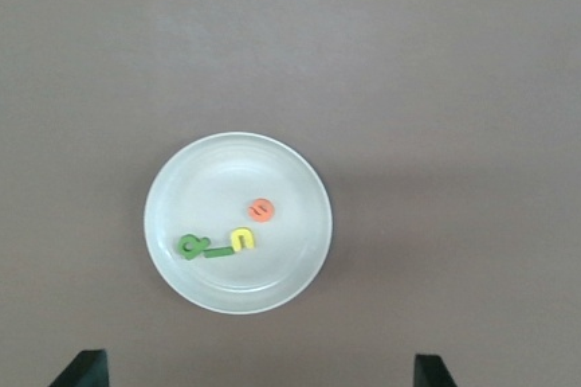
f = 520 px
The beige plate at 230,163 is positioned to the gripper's left.
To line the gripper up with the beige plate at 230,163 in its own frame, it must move 2.6 cm up.
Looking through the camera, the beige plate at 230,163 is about 56.3 cm away.
